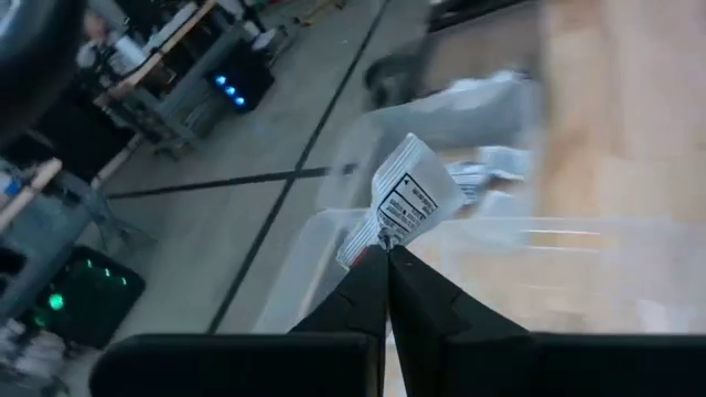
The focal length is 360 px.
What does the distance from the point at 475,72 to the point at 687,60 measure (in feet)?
0.720

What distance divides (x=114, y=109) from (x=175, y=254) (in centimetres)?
166.5

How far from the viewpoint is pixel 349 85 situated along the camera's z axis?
266.7cm

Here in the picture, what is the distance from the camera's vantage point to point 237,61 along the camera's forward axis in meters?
3.263

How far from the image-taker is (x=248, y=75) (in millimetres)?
3360

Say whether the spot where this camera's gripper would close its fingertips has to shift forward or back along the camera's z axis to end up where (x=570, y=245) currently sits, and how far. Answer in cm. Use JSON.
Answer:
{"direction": "forward", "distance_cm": 17.6}

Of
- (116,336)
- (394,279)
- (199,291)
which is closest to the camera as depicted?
(394,279)

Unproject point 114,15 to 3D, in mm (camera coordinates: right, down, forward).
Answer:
(-2091, -1611, 3062)

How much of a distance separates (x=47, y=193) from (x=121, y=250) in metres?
0.708

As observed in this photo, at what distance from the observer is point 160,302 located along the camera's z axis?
7.101 feet

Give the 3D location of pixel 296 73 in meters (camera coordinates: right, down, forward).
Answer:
(-0.573, -1.243, 3.452)

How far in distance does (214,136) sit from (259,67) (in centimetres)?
80.5

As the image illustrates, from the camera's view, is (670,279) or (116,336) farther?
(116,336)

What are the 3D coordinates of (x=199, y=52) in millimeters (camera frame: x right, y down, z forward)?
(-1458, -1394, 3310)

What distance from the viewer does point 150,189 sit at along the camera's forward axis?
3.507m

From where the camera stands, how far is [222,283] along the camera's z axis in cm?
194.9

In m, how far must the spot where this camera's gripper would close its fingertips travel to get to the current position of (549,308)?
0.215

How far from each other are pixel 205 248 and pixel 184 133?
4.823 ft

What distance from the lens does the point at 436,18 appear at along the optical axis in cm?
61.6

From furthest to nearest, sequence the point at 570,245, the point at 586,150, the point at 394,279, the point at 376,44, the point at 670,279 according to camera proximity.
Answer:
1. the point at 376,44
2. the point at 586,150
3. the point at 570,245
4. the point at 670,279
5. the point at 394,279

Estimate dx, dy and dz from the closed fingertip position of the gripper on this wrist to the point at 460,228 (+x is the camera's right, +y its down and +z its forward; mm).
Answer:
(92, 7, 238)

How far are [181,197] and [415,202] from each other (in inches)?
125.94

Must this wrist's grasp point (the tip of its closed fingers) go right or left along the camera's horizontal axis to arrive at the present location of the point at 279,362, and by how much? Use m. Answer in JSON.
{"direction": "left", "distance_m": 0.018}

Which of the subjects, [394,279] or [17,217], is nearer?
[394,279]

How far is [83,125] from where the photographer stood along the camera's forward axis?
345.6 cm

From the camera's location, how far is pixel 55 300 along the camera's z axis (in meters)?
2.047

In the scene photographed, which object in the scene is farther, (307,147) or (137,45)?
(137,45)
